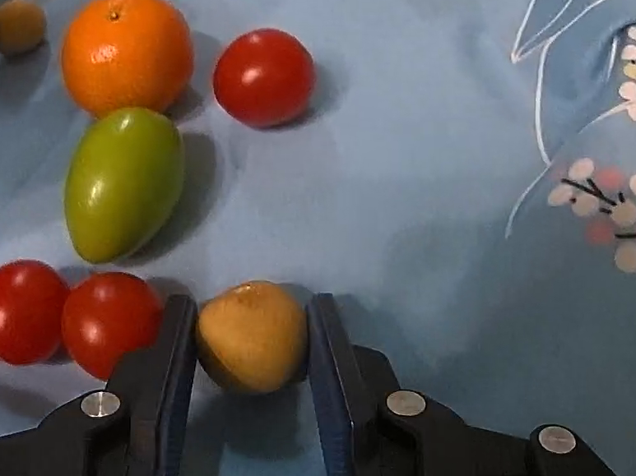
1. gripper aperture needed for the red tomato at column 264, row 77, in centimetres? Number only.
3.2
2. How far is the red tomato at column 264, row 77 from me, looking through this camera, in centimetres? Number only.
15.1
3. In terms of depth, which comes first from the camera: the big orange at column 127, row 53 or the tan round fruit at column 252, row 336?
tan round fruit
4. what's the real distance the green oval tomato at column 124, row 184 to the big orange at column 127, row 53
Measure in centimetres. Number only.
4.5
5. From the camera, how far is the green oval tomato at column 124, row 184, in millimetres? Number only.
131
